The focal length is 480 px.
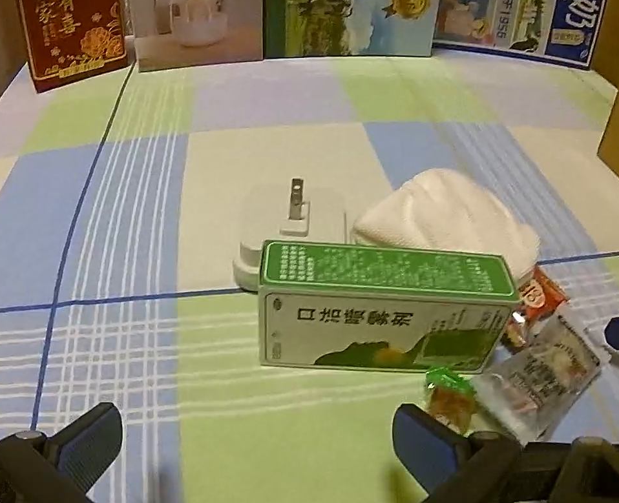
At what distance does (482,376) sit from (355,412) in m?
0.061

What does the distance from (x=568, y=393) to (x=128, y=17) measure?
0.490 m

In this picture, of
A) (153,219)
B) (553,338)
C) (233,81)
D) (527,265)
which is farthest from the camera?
(233,81)

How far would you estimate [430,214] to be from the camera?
25.4 centimetres

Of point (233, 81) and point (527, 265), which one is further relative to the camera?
point (233, 81)

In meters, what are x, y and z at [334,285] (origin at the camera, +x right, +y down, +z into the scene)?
(0.010, 0.014, 0.196)

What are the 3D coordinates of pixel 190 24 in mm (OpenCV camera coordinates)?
(-113, -231, 440)

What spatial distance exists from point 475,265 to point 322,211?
9.3cm

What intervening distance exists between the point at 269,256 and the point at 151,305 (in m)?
0.083

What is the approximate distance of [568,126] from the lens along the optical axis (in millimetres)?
446

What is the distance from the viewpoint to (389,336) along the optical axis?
0.692 feet

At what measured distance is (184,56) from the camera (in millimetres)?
461

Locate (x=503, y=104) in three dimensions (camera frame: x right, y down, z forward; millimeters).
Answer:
(203, -155, 460)

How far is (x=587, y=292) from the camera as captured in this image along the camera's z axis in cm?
27.7

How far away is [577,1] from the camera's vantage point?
522 mm

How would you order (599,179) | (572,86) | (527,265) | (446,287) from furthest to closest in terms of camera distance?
(572,86), (599,179), (527,265), (446,287)

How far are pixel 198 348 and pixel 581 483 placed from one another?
191 mm

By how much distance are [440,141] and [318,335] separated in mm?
244

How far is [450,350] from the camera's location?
0.712 ft

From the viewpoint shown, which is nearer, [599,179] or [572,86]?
[599,179]

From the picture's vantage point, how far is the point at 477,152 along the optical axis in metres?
0.383

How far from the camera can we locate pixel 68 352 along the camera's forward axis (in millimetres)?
221

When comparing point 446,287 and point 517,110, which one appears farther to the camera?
point 517,110
